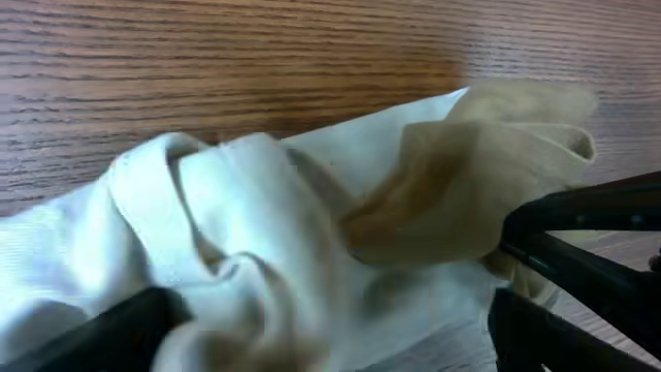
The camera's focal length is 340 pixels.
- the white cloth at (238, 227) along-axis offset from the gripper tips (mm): 17
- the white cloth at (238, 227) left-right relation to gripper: left
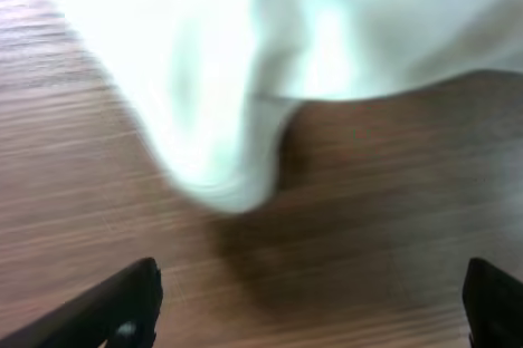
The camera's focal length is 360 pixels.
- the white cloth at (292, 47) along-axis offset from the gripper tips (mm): 38
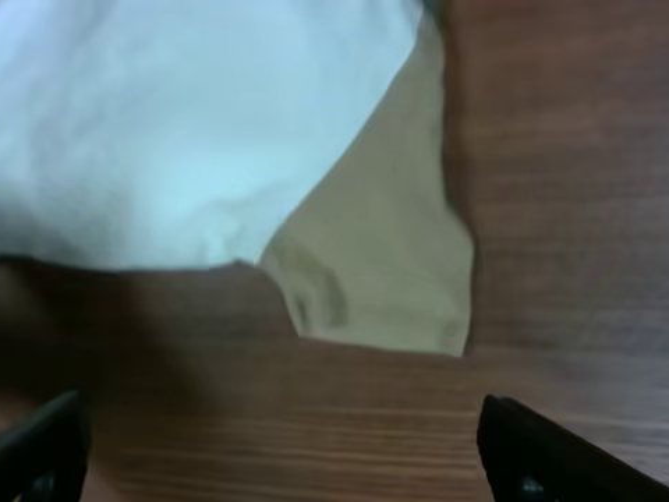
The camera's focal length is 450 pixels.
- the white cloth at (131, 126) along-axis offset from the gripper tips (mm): 163
